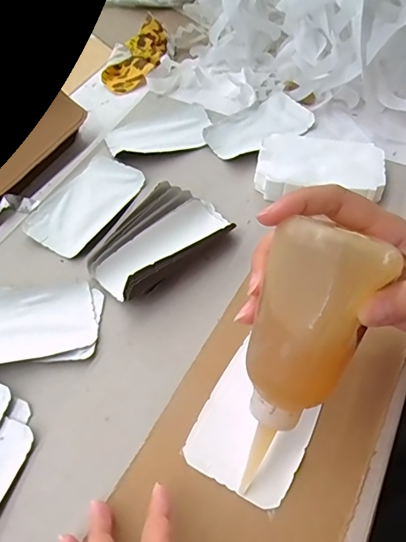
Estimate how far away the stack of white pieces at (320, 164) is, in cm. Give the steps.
Edges: (255, 169), (385, 172)
Actual size ≈ 12.8 cm
Size in the image = sqrt((385 - 255)^2 + (172 - 169)^2) = 130 px
Focal length ≈ 420 px
Depth = focal length * actual size / size in the image = 420 * 12.8 / 130 = 41.4 cm
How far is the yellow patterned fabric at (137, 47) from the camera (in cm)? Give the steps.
Edges: (162, 26), (109, 91)
Actual size ≈ 10.9 cm
Size in the image = sqrt((162 - 109)^2 + (91 - 26)^2) = 84 px
Depth = focal length * actual size / size in the image = 420 * 10.9 / 84 = 54.5 cm
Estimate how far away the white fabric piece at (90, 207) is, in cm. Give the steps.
Edges: (124, 164), (43, 246)
Actual size ≈ 11.3 cm
Size in the image = sqrt((124 - 43)^2 + (246 - 164)^2) = 115 px
Depth = focal length * actual size / size in the image = 420 * 11.3 / 115 = 41.3 cm
